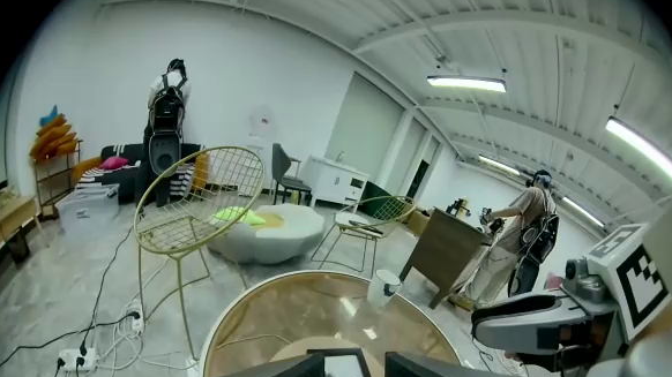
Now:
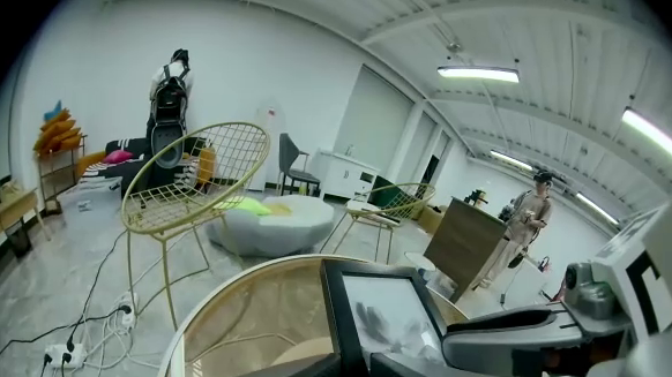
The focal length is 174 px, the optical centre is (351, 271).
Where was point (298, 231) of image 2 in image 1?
[291, 241]
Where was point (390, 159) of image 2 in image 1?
[380, 164]
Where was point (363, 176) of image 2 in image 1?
[353, 182]
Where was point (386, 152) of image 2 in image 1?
[376, 157]
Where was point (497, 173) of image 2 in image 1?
[485, 177]
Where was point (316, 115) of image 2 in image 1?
[308, 123]
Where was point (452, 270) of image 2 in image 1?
[434, 275]
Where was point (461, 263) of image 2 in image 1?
[442, 268]
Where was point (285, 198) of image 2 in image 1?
[278, 208]
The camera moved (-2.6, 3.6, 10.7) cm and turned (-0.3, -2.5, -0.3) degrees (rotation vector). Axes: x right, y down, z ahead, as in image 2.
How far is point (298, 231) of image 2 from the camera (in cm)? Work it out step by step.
Match in image 1: (291, 241)
Lens distortion: small
Without the rotation = (291, 241) rotated by (0.3, 2.5, 0.3) degrees = (299, 240)
Parallax in y = 240 - 231 = 9 px, too small to triangulate
Depth ≈ 87.8 cm
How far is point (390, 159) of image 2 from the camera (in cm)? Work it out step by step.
Match in image 1: (380, 164)
Lens distortion: too large to triangulate
Depth ≈ 338.0 cm
